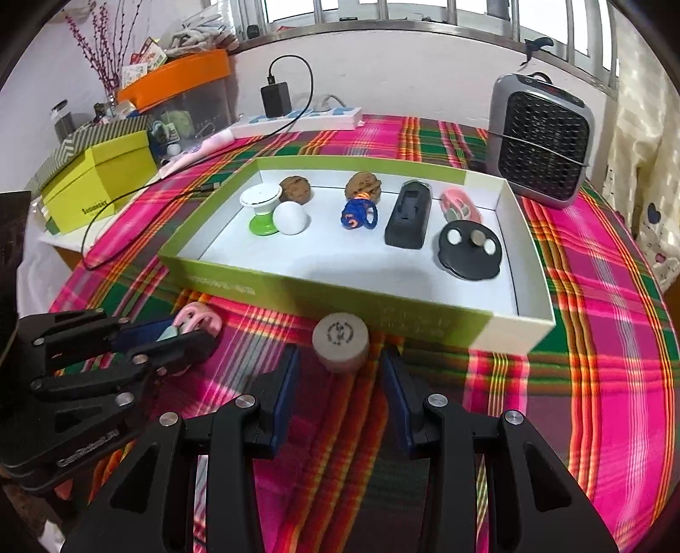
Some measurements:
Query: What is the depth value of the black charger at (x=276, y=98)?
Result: 0.364 m.
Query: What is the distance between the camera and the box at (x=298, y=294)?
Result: 0.129 m.
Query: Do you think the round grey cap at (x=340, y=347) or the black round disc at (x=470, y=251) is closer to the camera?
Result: The round grey cap.
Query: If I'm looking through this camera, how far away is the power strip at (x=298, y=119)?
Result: 0.370 m.
